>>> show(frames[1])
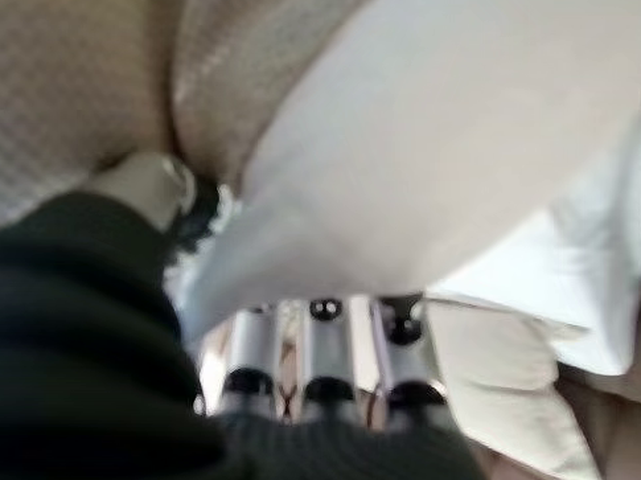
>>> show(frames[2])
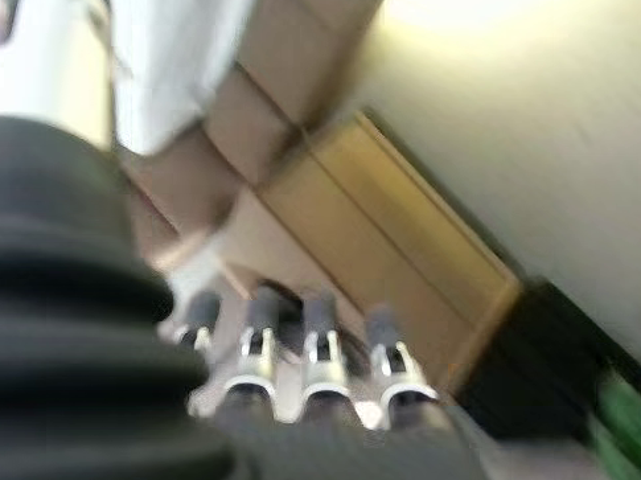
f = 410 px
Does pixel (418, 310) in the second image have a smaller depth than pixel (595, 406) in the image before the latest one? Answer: yes
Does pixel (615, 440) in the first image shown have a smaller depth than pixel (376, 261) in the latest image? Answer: no
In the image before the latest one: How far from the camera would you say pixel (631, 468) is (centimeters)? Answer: 76.0 cm
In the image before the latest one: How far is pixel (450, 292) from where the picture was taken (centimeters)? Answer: 72.6 cm
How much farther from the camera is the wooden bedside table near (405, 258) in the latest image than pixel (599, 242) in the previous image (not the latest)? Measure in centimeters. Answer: 15.7 cm
